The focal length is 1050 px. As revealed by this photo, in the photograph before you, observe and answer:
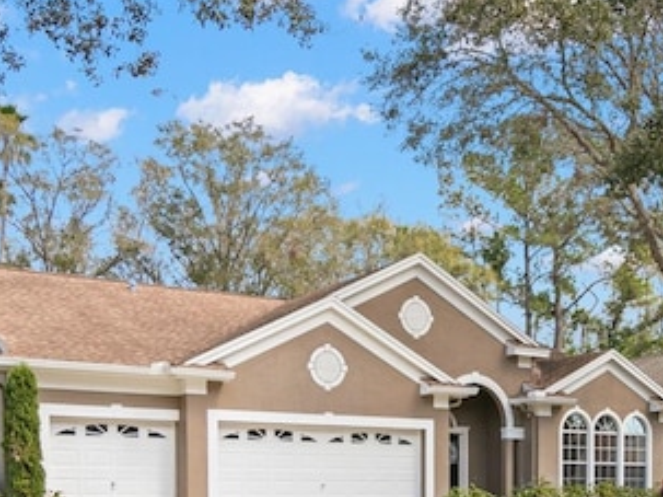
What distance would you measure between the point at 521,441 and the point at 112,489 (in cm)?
1003

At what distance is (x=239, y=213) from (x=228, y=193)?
91 centimetres

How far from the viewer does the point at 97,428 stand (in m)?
18.9

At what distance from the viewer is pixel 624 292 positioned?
42824 millimetres

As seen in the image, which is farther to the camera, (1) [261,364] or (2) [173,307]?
(2) [173,307]

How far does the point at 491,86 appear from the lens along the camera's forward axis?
23.0 metres

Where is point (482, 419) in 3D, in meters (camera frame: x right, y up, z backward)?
(3.70, -4.18, -25.25)

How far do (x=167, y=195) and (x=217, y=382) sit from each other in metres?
25.2

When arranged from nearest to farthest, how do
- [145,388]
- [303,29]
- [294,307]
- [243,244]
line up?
[303,29] < [145,388] < [294,307] < [243,244]

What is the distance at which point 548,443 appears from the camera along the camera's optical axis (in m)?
24.0

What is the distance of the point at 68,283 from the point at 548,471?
1167cm

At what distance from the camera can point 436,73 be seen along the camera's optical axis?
22.9 m

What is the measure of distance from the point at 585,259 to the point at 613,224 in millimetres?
14938

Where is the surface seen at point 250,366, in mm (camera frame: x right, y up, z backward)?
(-1535, -2260, -20031)

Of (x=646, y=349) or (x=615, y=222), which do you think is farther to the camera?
(x=646, y=349)

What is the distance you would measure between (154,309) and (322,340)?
4345mm

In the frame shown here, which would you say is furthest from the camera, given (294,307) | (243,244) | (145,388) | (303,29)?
(243,244)

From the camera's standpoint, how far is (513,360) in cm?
2505

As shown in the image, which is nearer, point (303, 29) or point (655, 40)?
point (303, 29)

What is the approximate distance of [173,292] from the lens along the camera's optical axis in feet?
82.5

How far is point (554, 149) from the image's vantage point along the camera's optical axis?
81.3 feet

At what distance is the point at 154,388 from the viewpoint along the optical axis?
19.3 meters

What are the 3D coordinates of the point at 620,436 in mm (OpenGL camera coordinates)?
(7094, -4614, -25024)
